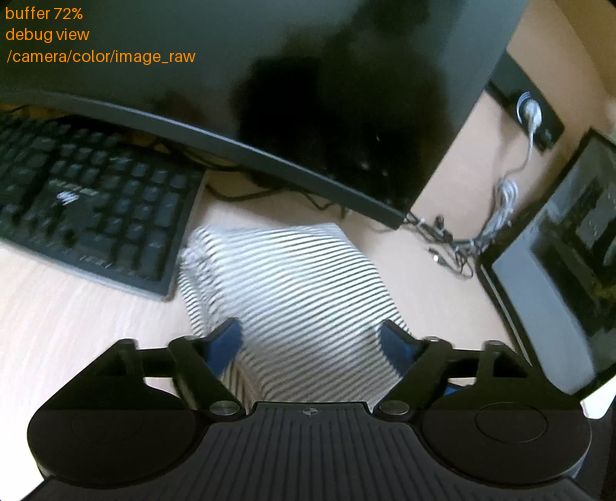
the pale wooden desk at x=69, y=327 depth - 136 millimeters
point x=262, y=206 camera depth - 331 millimeters
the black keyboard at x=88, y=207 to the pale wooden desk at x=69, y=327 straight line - 89 millimeters
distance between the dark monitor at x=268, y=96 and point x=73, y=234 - 173 millimeters
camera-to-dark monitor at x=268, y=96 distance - 180 millimeters
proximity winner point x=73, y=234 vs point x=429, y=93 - point x=73, y=234
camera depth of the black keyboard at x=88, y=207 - 167 millimeters
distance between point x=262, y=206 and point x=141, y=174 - 156 millimeters
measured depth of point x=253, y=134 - 195 millimeters
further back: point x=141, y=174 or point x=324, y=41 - point x=141, y=174
